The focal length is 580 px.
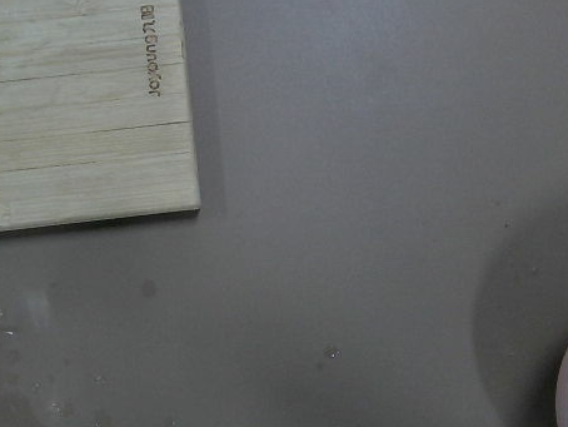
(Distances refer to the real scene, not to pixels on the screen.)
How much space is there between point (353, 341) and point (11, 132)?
11.62 inches

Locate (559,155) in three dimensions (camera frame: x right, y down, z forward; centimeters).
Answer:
(20.7, -4.3, 44.1)

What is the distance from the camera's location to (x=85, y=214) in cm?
41.7

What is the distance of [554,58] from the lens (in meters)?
0.447

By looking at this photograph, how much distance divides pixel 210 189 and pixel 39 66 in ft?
0.514

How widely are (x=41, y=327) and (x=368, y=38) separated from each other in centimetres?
32.9

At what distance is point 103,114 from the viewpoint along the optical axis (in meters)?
0.422

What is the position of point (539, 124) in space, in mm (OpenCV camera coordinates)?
(193, -67, 443)

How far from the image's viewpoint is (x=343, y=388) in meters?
0.425

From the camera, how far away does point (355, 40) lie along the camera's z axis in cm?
44.6

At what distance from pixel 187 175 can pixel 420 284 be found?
0.190 metres

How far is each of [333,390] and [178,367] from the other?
11.5 cm

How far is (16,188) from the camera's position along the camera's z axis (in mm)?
417

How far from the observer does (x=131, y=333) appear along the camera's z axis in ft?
1.398

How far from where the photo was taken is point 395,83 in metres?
0.444

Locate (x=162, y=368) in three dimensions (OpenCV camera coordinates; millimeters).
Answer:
(-90, 114, 424)

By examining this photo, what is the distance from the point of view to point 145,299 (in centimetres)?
42.8

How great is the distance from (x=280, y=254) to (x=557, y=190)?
21.2cm
